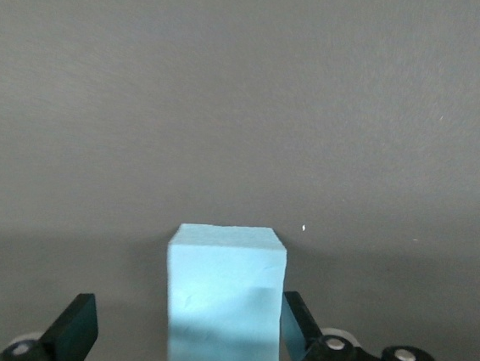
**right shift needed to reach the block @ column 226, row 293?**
yes

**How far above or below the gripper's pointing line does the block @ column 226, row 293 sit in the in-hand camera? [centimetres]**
up: 0.9 centimetres

